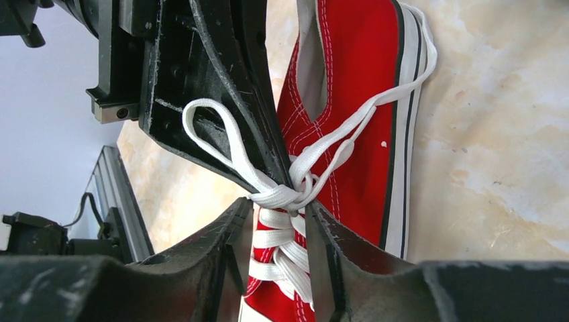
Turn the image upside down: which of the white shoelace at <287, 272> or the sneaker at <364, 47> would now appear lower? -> The sneaker.
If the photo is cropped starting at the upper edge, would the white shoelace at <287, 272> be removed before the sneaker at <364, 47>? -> No.
